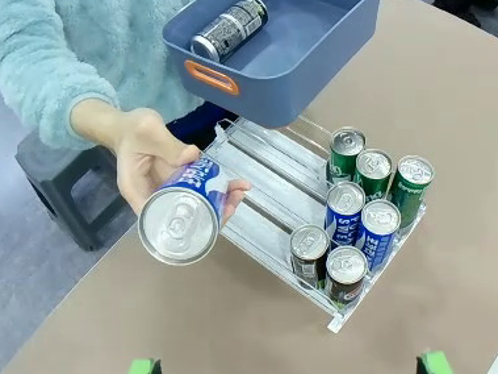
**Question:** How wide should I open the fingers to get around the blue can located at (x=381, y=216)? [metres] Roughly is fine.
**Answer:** Something like 0.04 m.

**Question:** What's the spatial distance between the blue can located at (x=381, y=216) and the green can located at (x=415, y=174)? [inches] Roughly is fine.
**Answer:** Best guess: 3 in.

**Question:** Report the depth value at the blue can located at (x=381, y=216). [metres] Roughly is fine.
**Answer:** Close to 0.60 m.

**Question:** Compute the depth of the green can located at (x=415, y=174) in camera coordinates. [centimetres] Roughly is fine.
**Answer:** That's 62 cm.

